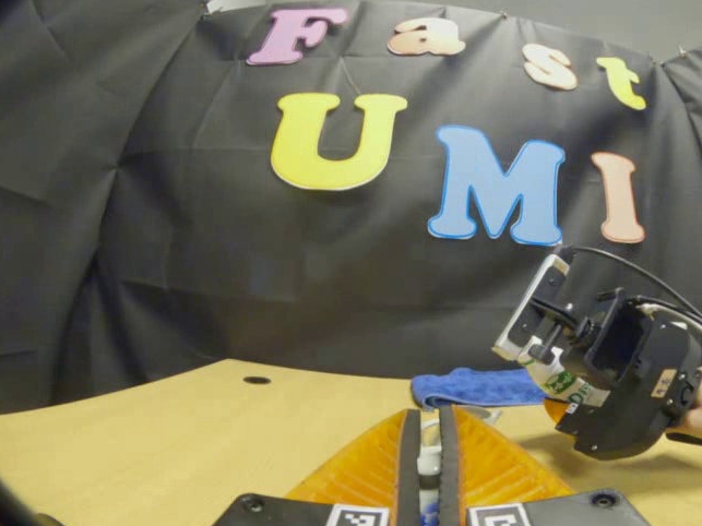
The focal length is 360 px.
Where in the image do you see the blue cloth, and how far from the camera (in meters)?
(475, 387), 0.615 meters

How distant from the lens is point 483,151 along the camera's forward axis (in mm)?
809

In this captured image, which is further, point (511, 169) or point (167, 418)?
point (511, 169)

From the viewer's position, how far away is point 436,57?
877 mm

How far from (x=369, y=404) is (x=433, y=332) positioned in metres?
0.274

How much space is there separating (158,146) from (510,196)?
0.944m

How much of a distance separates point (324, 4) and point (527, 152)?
0.940 metres

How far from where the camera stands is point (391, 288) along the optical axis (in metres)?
0.795

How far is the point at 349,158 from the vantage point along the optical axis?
32.16 inches

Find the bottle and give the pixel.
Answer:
[564, 384]

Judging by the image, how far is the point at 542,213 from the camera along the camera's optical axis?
0.778 metres

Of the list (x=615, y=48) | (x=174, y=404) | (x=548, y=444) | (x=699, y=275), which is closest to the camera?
(x=548, y=444)

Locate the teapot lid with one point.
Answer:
(429, 461)

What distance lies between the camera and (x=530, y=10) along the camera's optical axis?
936 mm

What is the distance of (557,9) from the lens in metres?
0.909

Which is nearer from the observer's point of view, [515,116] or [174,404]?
[174,404]

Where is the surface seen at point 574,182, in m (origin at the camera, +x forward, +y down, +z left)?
(0.786, -0.250, -0.588)

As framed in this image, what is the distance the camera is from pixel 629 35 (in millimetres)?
875

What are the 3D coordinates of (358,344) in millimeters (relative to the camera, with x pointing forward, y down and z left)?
(796, 211, -12)

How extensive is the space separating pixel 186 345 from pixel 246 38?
3.433ft
